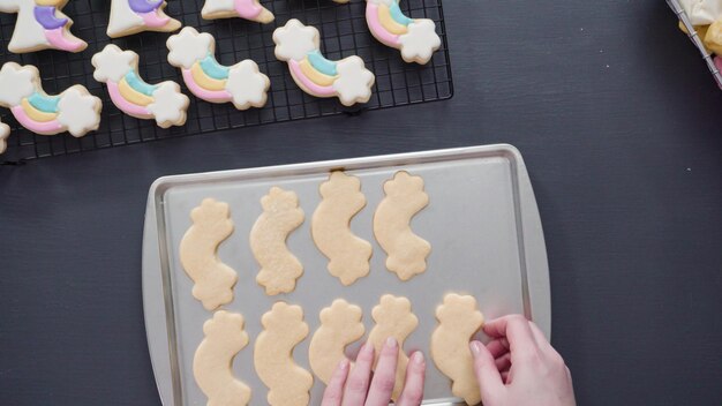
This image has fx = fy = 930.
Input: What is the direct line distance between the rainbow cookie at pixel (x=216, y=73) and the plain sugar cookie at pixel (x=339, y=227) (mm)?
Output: 171 mm
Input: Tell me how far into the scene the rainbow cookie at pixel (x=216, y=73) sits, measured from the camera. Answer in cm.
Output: 80.5 cm
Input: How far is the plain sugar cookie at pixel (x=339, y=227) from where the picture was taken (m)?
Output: 0.803 m
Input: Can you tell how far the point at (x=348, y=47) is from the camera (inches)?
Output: 32.5 in
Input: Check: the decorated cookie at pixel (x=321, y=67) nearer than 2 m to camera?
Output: yes
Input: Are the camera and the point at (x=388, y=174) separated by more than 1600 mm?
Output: no
